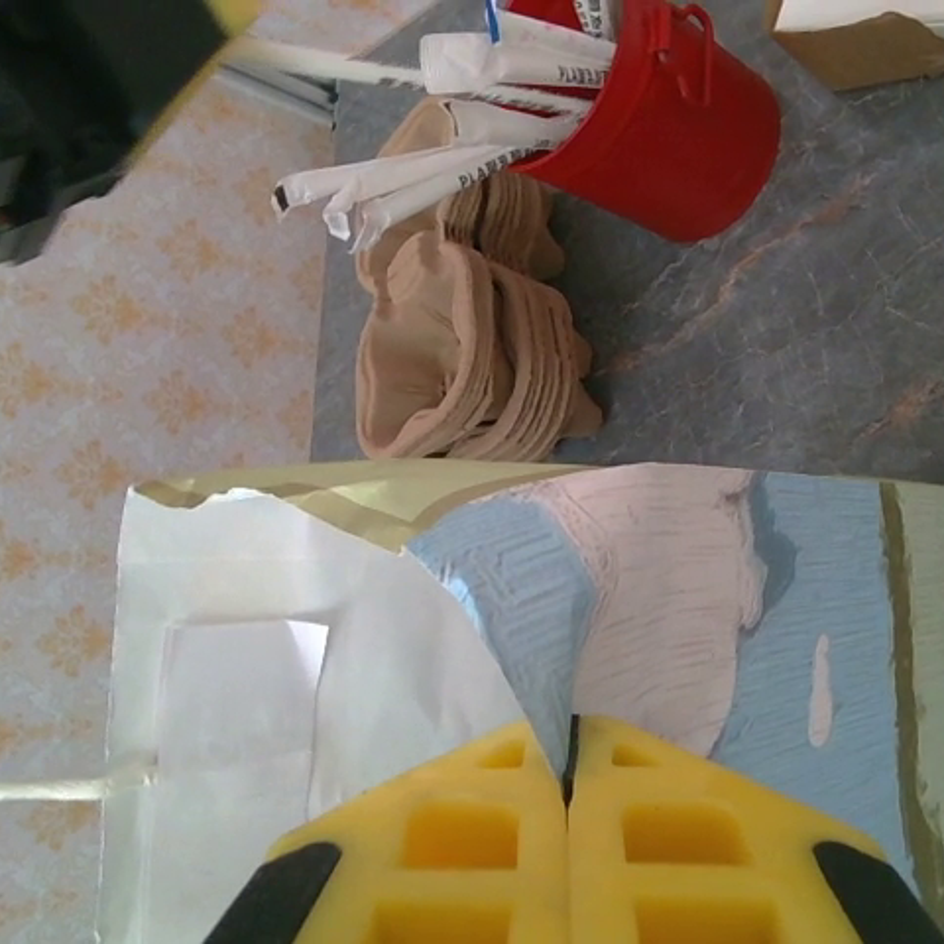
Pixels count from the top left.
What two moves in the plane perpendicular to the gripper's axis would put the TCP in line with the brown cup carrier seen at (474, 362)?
left: 4.4 cm and down: 3.7 cm
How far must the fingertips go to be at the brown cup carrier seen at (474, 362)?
26.8 cm
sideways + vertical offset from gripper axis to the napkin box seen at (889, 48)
right: 12.5 cm and up: 8.9 cm
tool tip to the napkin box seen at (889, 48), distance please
31.5 cm
